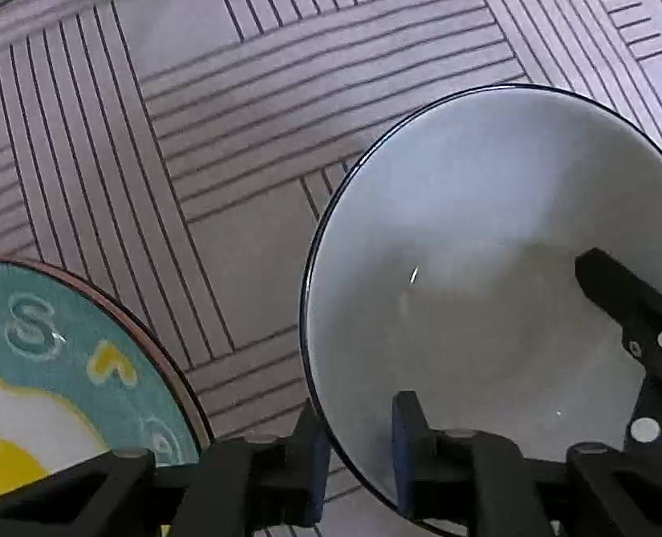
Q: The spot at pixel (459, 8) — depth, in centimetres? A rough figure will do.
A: Along the camera's viewing axis, the spot at pixel (459, 8) is 29 cm out.
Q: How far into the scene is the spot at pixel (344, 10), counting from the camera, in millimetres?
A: The range from the camera to the spot at pixel (344, 10) is 286 mm.
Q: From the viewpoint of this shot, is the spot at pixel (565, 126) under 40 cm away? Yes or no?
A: Yes
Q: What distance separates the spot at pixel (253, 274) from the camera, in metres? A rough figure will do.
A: In camera coordinates, the spot at pixel (253, 274) has a depth of 0.26 m.
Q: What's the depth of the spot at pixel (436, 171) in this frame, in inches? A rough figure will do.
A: Measured from the camera, the spot at pixel (436, 171) is 6 in away.
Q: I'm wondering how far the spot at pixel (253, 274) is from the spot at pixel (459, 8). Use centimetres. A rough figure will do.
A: Measured point to point, the spot at pixel (459, 8) and the spot at pixel (253, 274) are 17 cm apart.
